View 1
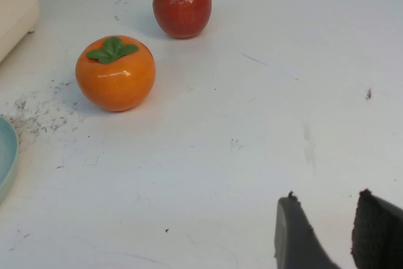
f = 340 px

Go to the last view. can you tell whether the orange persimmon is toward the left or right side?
Left

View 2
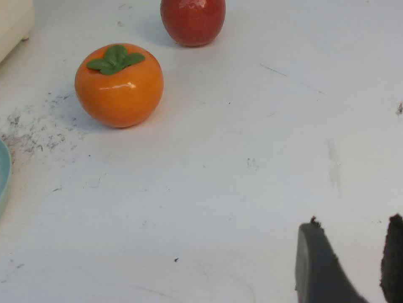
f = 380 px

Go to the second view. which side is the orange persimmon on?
Left

